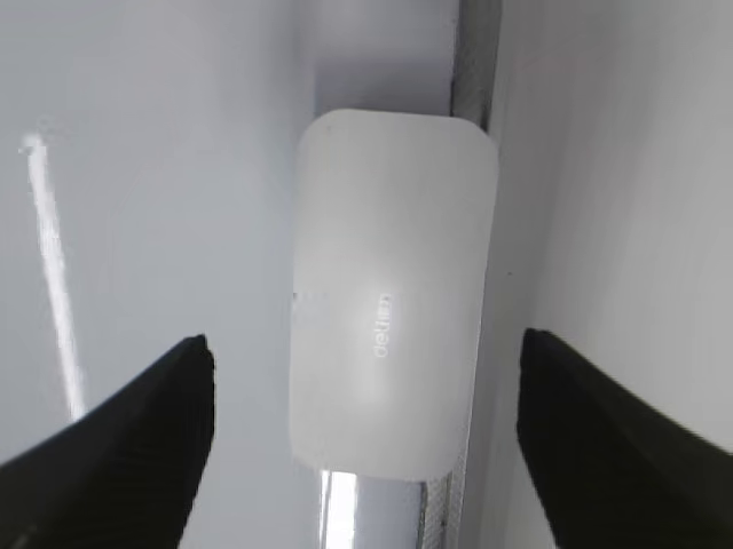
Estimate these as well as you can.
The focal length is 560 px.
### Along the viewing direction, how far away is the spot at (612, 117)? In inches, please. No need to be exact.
Approx. 7 inches

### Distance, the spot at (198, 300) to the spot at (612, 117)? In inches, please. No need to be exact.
Approx. 7 inches

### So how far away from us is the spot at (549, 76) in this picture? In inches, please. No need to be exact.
Approx. 7 inches

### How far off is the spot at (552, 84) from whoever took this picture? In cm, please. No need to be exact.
Approx. 19 centimetres

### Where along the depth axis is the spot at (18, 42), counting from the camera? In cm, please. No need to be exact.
Approx. 19 centimetres

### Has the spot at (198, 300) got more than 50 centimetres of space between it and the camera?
No

